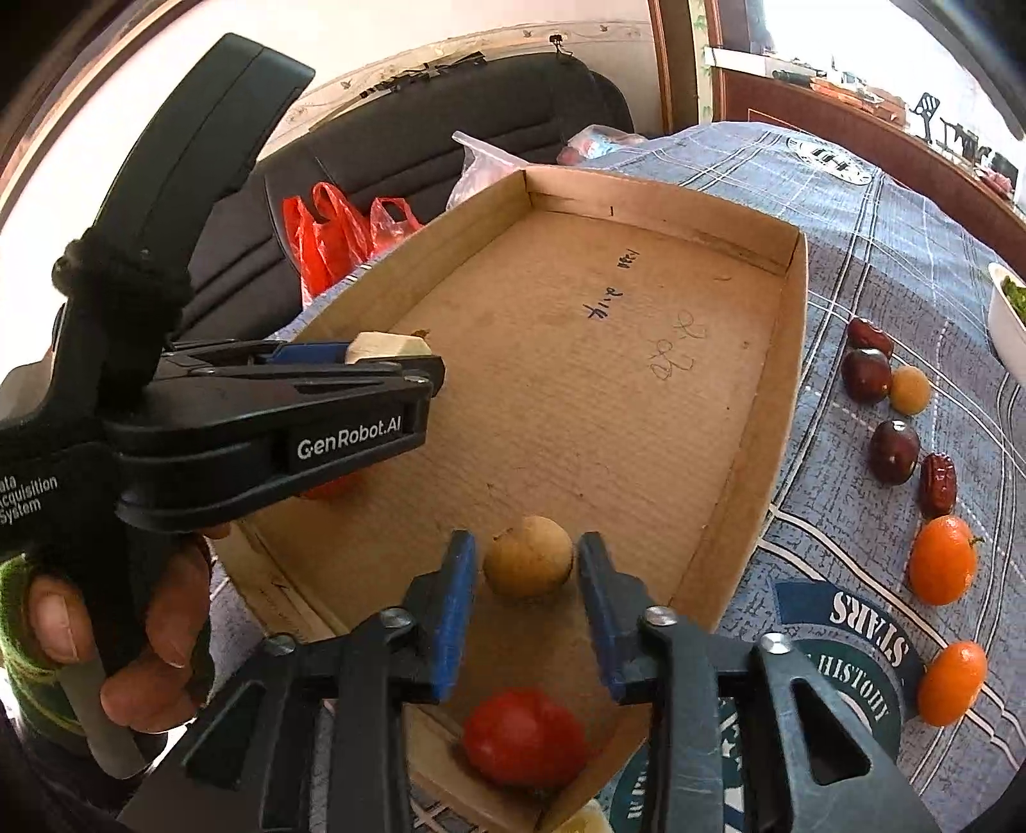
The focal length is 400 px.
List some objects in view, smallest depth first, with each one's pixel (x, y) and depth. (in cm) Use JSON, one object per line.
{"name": "red tomato", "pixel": [522, 737], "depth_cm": 8.0}
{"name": "small yellow fruit", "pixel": [533, 557], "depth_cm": 10.6}
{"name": "cardboard box", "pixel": [622, 355], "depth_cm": 17.2}
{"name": "red plastic bag", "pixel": [386, 232], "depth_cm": 64.4}
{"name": "clear plastic bag", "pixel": [485, 164], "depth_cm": 68.6}
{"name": "clear plastic bag", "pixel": [594, 141], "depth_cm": 69.2}
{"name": "black leather sofa", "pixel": [398, 143], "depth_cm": 74.8}
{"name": "red plastic bag", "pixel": [326, 252], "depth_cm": 75.1}

